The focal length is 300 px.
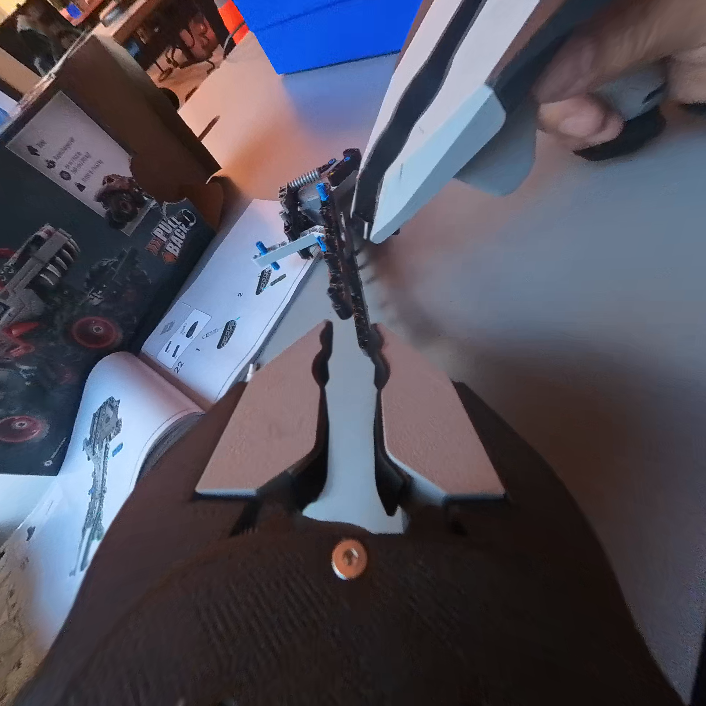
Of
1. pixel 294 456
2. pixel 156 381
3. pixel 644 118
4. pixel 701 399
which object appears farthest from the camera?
pixel 156 381

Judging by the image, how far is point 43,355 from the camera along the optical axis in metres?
0.223

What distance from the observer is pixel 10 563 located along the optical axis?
226 mm

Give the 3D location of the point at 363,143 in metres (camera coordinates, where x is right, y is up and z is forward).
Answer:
(0.009, 0.196, 0.278)

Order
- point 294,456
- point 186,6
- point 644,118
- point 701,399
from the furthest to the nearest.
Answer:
point 186,6 → point 644,118 → point 701,399 → point 294,456

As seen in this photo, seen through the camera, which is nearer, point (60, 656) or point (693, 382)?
point (60, 656)

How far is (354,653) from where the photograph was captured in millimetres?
40

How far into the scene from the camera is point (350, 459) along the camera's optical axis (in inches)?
6.33

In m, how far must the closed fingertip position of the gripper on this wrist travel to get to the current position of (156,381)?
0.168

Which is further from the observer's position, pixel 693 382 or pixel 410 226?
pixel 410 226

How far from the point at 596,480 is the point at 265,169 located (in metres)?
0.385

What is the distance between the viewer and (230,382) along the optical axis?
0.212 metres

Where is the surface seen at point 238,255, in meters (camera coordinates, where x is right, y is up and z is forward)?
(-0.108, 0.092, 0.279)

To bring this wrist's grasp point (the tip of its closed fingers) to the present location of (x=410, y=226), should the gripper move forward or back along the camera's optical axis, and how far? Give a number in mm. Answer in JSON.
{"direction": "forward", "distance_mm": 61}

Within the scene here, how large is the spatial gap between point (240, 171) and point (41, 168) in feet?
0.630

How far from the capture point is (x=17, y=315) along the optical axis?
207 millimetres

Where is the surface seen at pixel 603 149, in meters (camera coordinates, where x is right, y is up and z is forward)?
(0.136, 0.110, 0.161)

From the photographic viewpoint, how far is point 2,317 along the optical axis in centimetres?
20.1

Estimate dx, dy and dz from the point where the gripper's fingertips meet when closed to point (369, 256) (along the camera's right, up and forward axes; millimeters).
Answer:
(12, 55, 64)

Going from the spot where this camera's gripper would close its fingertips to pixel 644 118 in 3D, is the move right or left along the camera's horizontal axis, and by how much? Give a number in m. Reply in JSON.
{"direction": "right", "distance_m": 0.146}

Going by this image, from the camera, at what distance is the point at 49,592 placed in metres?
0.198

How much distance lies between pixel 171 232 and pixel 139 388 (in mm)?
153

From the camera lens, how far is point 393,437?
3.00 inches

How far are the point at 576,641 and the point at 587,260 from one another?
0.564 ft

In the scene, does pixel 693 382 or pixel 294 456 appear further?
pixel 693 382

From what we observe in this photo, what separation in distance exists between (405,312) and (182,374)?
0.180 m

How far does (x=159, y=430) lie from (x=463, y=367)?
18.3 cm
